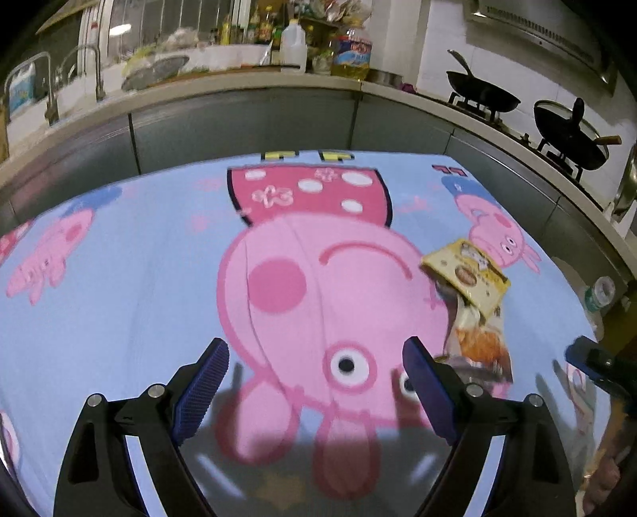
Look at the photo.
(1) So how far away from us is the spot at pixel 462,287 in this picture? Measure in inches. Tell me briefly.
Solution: 6.7 in, roughly.
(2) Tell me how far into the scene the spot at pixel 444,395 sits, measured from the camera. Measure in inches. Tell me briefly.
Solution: About 2.7 in.
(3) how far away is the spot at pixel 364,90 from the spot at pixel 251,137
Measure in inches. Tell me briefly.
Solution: It's about 18.0 in.
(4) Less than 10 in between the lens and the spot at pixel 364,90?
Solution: No.
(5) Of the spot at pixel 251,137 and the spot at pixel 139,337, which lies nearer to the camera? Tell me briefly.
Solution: That's the spot at pixel 139,337.
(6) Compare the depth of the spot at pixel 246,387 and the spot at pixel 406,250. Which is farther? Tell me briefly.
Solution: It's the spot at pixel 406,250.
